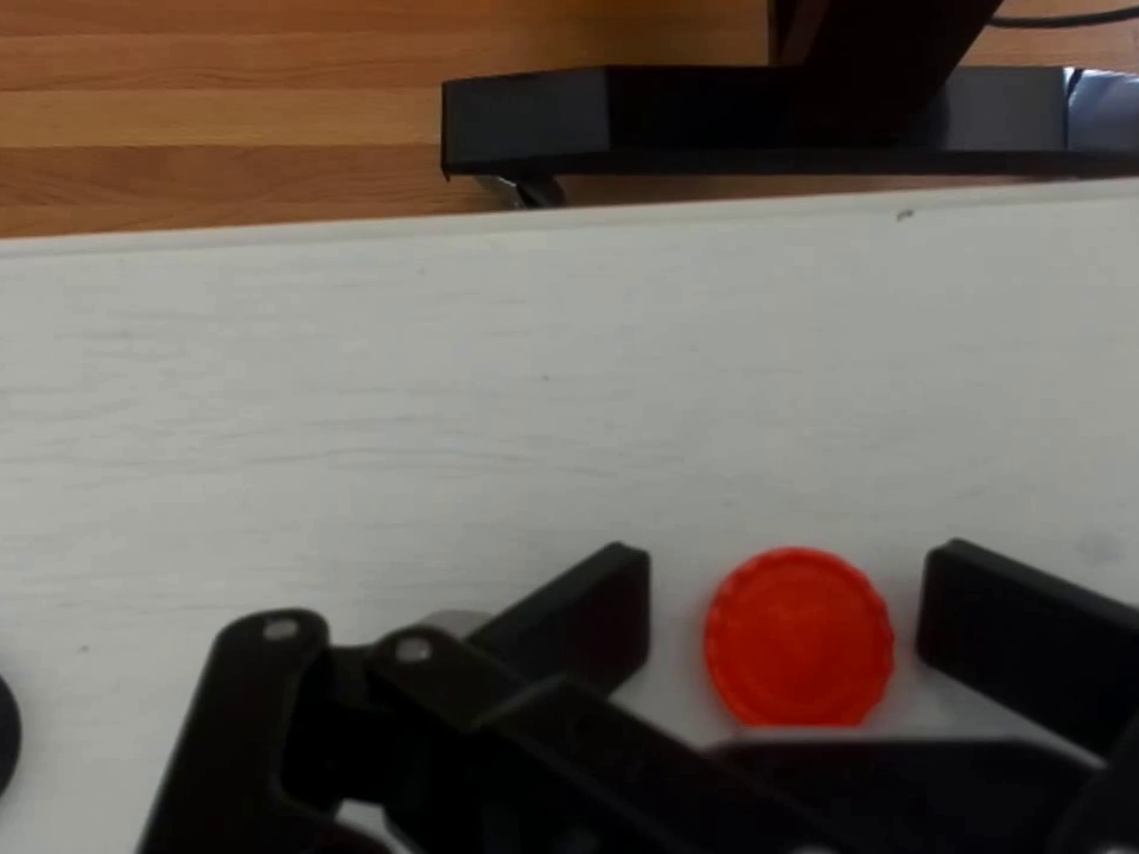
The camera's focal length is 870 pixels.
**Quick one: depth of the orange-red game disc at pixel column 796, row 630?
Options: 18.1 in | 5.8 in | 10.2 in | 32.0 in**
5.8 in

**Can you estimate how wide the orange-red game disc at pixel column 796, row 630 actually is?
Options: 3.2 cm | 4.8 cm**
3.2 cm

